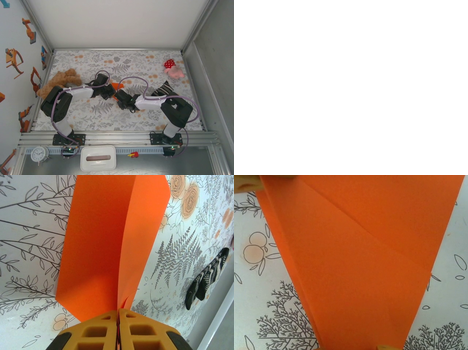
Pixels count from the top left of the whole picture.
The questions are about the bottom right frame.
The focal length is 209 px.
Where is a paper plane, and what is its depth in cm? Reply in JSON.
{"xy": [363, 250], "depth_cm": 9.4}
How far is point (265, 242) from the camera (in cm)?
10.5
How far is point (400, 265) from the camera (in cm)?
10.2
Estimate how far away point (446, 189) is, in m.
0.109
